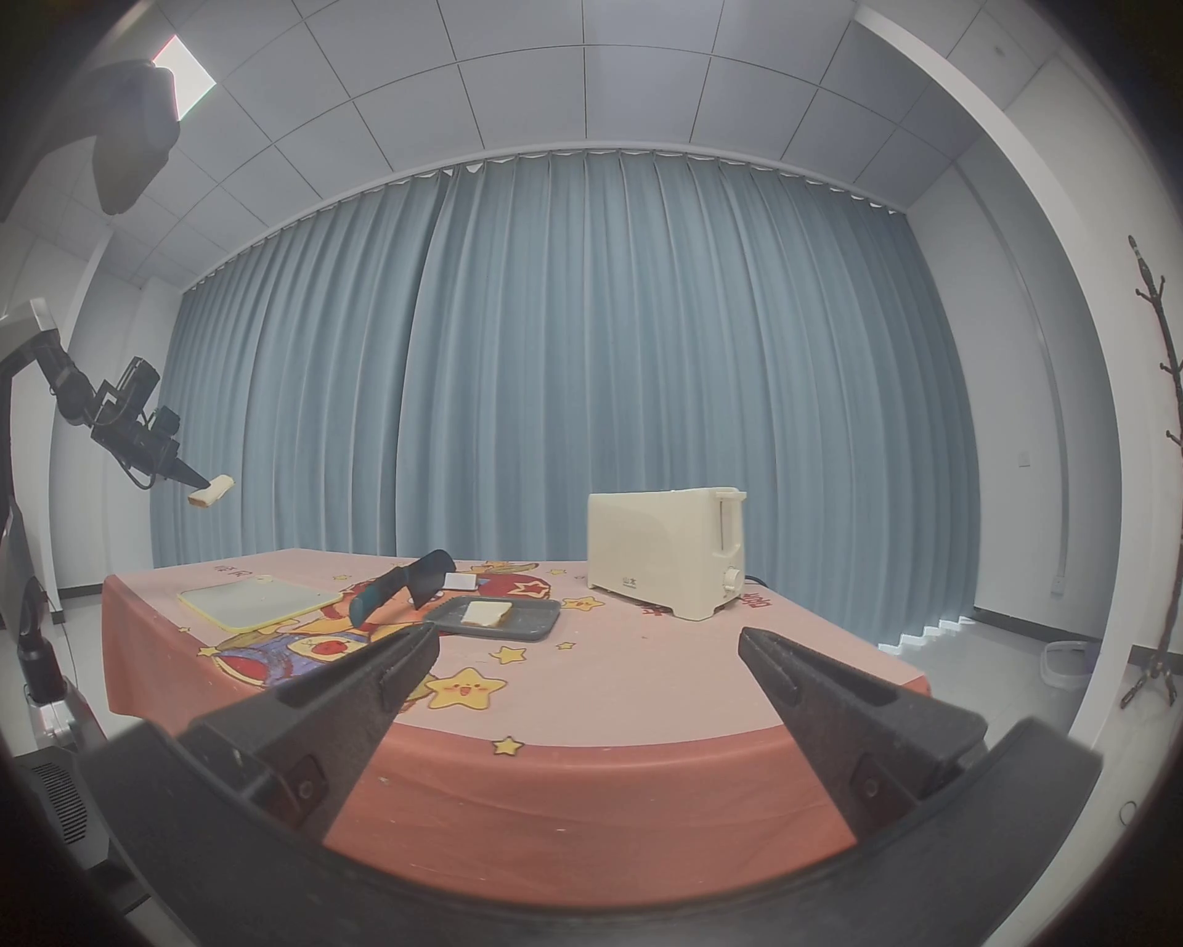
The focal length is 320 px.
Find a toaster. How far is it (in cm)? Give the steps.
Pixel: (665, 550)
Endpoints: (666, 491), (666, 608)
Apparent size = 608 - 491 = 117 px
Physical size ~ 14.9 cm
Depth = focal length * physical size / apparent size = 320 * 14.9 / 117 = 40.8 cm
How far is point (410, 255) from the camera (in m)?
1.324
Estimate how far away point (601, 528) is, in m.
0.496
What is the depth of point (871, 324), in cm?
125.7
